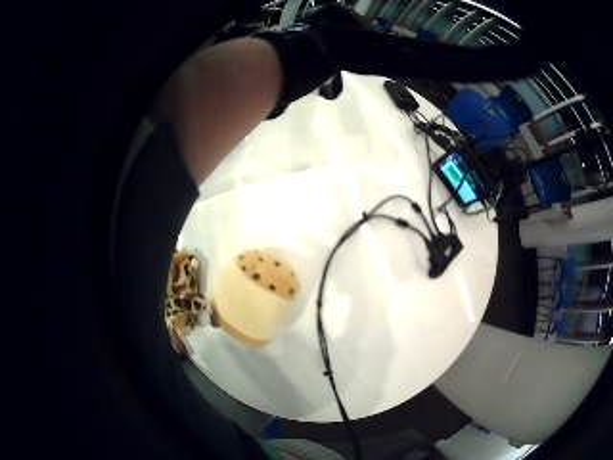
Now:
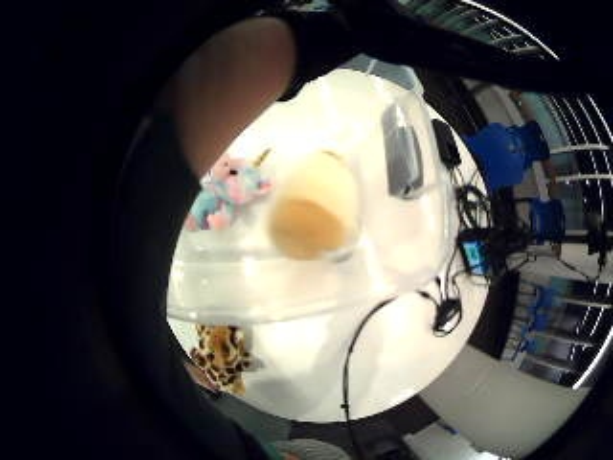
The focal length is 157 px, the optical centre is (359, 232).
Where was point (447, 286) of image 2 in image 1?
[434, 216]
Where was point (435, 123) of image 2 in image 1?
[388, 83]
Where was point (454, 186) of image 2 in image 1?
[415, 122]
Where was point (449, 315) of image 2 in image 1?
[446, 254]
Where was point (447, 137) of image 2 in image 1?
[399, 90]
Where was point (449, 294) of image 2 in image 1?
[439, 226]
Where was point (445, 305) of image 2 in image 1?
[438, 242]
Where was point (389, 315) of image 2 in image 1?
[359, 245]
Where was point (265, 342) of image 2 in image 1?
[219, 280]
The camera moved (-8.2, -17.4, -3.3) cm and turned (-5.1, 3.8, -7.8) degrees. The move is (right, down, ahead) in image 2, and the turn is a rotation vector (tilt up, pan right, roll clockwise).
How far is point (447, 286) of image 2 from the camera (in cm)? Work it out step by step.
Match in image 1: (434, 216)
Lens distortion: too large to triangulate
Depth ≈ 33.7 cm
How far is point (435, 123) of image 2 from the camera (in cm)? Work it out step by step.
Match in image 1: (388, 83)
Lens distortion: too large to triangulate
Depth ≈ 32.8 cm
